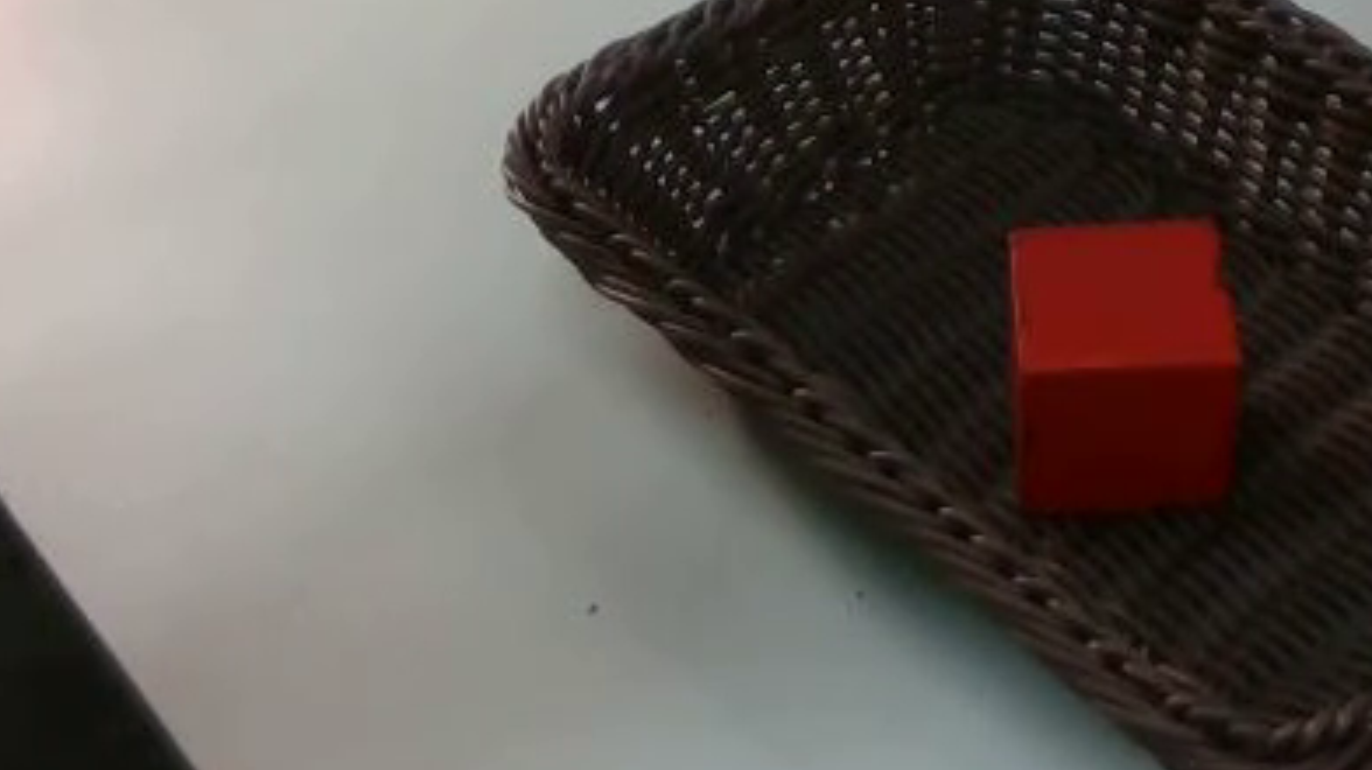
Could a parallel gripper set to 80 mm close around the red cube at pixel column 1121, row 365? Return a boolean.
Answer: true
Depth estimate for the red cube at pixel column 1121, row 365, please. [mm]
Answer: 474 mm.
